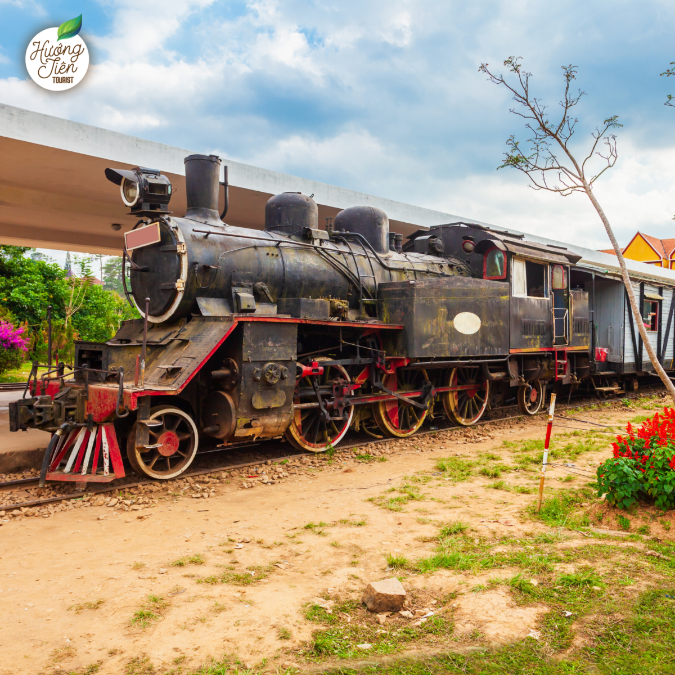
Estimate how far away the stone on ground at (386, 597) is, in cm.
310.7
